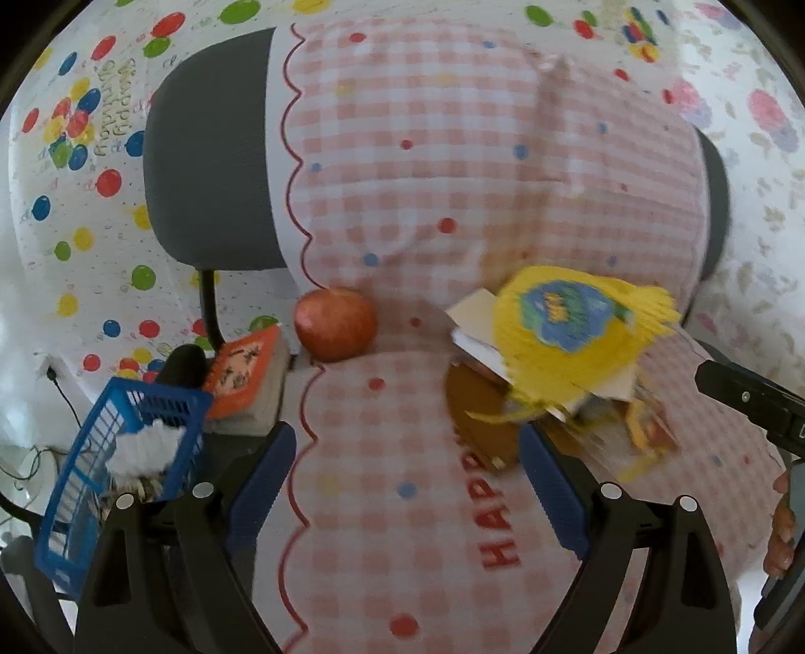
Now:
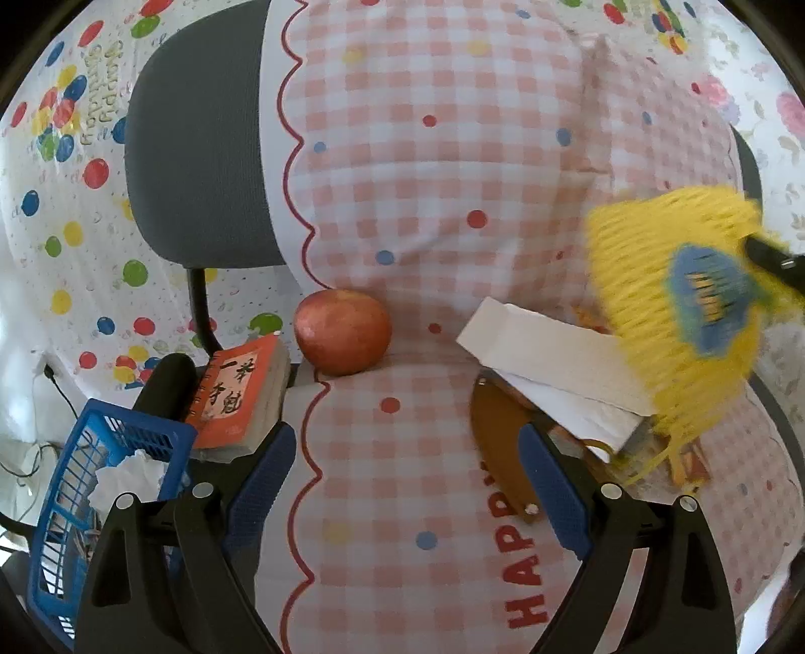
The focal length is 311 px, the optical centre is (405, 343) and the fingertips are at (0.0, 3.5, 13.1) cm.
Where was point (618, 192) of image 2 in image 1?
[574, 196]
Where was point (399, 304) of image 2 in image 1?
[383, 299]
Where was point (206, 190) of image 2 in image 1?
[219, 202]
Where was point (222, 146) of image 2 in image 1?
[233, 164]
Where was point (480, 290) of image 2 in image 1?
[453, 286]
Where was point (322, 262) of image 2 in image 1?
[318, 264]
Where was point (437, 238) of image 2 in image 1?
[415, 243]
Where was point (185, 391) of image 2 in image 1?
[197, 375]
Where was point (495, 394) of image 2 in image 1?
[467, 373]
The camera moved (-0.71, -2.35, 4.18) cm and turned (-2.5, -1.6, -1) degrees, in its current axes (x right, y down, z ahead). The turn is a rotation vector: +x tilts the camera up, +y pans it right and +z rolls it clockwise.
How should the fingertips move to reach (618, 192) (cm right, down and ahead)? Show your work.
Same point in image 1: (574, 196)
Lens distortion: too large to triangulate
Estimated depth: about 20.7 cm
Right of the camera: about 19.2 cm
Down from the camera: about -13.6 cm
Offset = (right, down, depth) - fingertips = (19.2, -13.6, 20.7) - (0.0, 3.5, 13.1) = (19.2, -17.1, 7.6) cm
If I closed now, would that point be between the fingertips? no
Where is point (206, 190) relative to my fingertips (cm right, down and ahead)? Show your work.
Same point in image 1: (219, 202)
Lens distortion: too large to triangulate
Estimated depth: about 18.9 cm
Right of the camera: about -16.0 cm
Down from the camera: about -12.2 cm
Offset = (right, down, depth) - fingertips = (-16.0, -12.2, 18.9) - (0.0, 3.5, 13.1) = (-16.0, -15.7, 5.8) cm
If I closed now, would that point be between the fingertips? no
